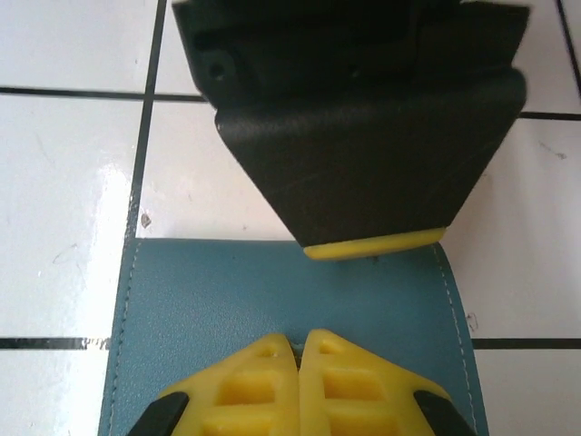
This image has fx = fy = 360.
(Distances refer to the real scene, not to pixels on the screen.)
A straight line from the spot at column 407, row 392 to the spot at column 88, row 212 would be 12.8 cm long.
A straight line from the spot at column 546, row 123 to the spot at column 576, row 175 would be 2.7 cm long.
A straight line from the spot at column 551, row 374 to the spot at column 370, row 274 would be 8.2 cm long.
